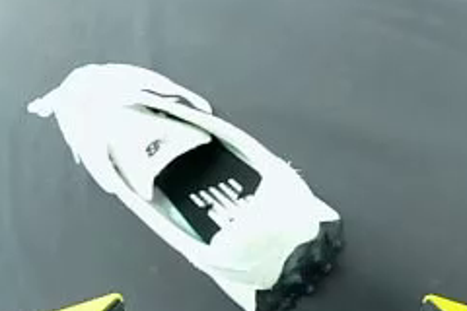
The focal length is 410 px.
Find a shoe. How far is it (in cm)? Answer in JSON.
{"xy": [220, 197], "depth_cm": 27.3}
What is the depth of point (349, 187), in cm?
29.9
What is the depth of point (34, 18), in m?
0.53
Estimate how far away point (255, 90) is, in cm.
35.9
